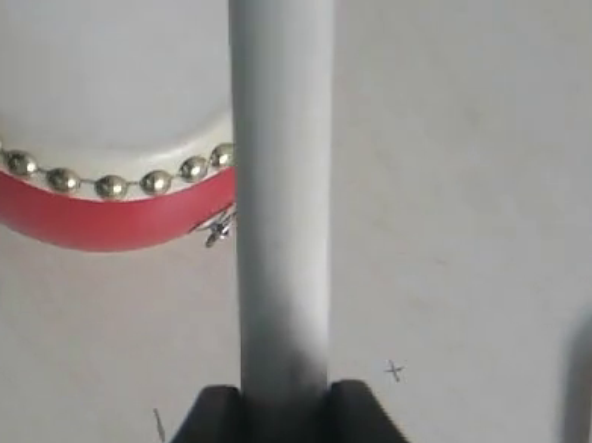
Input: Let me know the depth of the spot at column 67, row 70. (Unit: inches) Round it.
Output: 9
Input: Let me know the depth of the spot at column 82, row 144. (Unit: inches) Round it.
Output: 9
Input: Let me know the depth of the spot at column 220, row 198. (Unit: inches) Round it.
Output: 10
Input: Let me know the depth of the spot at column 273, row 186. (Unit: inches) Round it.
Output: 4
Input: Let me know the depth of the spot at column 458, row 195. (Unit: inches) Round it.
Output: 15
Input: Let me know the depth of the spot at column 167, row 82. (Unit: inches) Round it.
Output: 9
